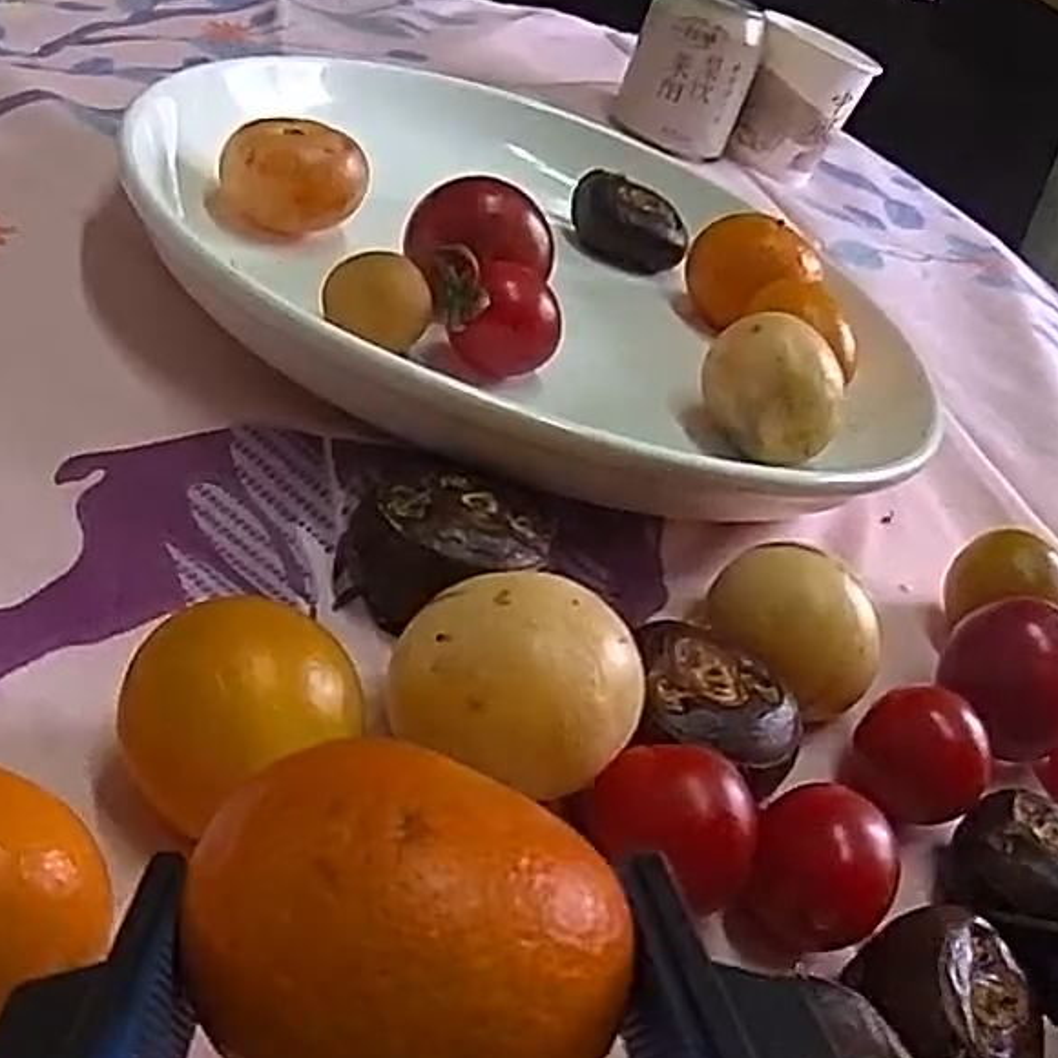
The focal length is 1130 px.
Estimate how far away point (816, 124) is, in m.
0.55
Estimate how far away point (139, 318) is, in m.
0.28
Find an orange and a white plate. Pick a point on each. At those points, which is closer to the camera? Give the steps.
Orange: at (404, 949), depth ≈ 9.5 cm
White plate: at (617, 396), depth ≈ 30.8 cm
Comparison: 9.5 < 30.8
Answer: orange
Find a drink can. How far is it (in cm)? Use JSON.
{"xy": [697, 51], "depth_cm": 51.6}
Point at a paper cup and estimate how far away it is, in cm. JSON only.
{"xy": [809, 75], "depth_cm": 52.8}
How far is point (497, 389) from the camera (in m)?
0.29
